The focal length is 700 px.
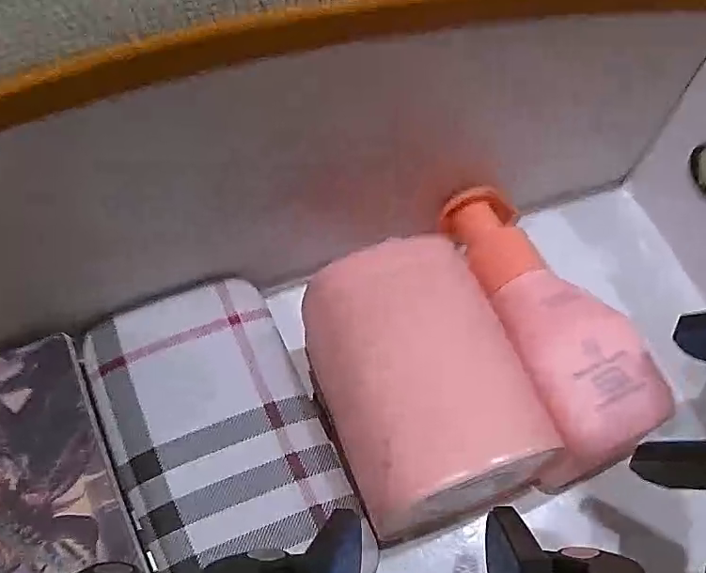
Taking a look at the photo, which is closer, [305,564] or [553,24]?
[305,564]

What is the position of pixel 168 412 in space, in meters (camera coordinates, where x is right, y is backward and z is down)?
(-0.051, -0.187, 0.034)

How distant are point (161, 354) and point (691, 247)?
19.6cm

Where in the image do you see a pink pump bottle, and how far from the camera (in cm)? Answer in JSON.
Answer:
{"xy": [590, 362], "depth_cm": 18.9}

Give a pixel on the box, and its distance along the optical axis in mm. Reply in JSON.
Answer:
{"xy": [253, 22], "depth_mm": 138}

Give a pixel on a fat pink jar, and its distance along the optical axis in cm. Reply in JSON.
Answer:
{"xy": [423, 379], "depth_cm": 16.9}

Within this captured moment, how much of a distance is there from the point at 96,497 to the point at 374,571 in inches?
3.11

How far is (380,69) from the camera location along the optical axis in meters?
0.165

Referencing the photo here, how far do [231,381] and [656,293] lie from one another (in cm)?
16.1

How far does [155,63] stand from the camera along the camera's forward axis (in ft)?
0.442

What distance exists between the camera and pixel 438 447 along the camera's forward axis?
161 mm

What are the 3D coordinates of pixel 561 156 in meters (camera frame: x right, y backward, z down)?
(0.071, -0.232, -0.046)

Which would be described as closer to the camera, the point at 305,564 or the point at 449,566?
the point at 305,564

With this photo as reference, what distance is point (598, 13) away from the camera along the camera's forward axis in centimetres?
17.6

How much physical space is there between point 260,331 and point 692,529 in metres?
0.155

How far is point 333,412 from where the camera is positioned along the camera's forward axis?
0.606ft

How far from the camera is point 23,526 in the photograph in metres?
0.162

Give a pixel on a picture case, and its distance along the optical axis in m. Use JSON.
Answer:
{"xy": [8, 465], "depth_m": 0.170}

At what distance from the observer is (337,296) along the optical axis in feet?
0.605

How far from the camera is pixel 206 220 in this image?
18.6 centimetres

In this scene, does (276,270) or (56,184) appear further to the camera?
(276,270)

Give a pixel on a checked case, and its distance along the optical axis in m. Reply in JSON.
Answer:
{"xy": [225, 425], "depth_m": 0.187}
